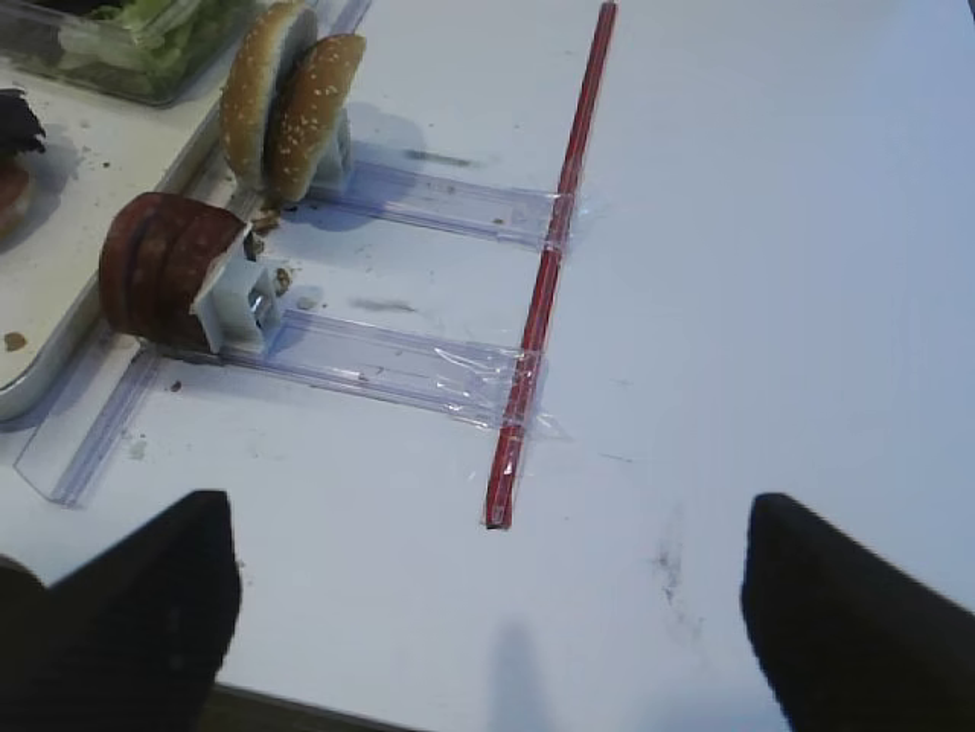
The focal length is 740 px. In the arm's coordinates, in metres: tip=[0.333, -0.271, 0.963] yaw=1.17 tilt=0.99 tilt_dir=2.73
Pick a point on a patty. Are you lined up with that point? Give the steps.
Patty: pixel (162, 267)
Where the gripper would land, going straight down: (478, 723)
Gap right in the picture ≈ -0.127 m
Gap up in the picture ≈ 0.154 m
Picture right, in the arm's axes = (cos(yaw), sin(yaw)) = (cos(1.17), sin(1.17)) = (0.390, 0.921)
Picture up, in the arm's axes = (-sin(yaw), cos(yaw)) = (-0.921, 0.390)
Move = gap right × picture right + gap up × picture up = -0.127 × (0.390, 0.921) + 0.154 × (-0.921, 0.390) = (-0.191, -0.057) m
Target = tip + move = (0.333, -0.271) + (-0.191, -0.057) = (0.142, -0.328) m
Length of the move = √((-0.191)² + (-0.057)²) = 0.199 m
Lined up (within 0.02 m)? 0.199 ≥ 0.02, so no
